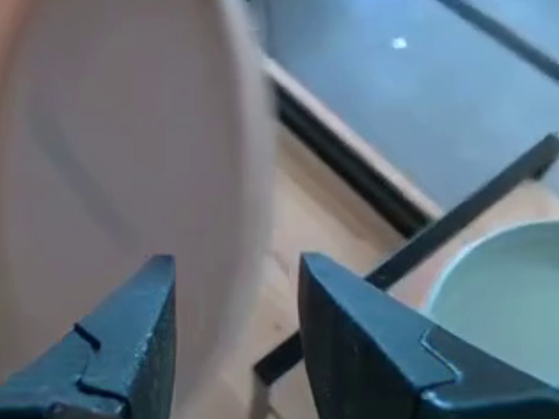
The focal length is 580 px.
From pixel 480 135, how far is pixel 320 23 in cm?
59.9

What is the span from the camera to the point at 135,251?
6.95 inches

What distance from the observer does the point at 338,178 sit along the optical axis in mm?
509

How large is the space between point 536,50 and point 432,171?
0.64 meters

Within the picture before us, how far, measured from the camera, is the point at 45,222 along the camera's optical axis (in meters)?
0.21

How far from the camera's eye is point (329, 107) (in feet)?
5.56

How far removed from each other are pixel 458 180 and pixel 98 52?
153.5 cm

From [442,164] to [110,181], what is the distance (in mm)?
1548

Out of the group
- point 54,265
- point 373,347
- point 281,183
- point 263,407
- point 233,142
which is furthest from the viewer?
point 281,183

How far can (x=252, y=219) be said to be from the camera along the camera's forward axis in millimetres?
148

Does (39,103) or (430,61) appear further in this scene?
(430,61)

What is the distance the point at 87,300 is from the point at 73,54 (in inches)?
3.48

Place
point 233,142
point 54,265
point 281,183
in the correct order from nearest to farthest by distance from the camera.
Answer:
point 233,142 → point 54,265 → point 281,183

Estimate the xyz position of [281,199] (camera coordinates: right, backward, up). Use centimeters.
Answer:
(-0.1, -49.1, 0.9)

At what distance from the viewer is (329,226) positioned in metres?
0.48

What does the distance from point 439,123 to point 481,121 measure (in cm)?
12.6

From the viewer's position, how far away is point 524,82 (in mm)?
1852

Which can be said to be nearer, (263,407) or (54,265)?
(54,265)

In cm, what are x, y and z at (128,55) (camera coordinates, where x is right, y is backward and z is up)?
(-4.9, -17.9, 5.0)

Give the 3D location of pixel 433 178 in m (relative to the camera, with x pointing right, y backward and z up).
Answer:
(0.402, -1.620, 0.086)

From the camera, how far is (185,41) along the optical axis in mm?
163

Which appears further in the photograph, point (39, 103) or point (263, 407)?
point (263, 407)

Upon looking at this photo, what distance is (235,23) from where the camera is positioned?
0.15 meters
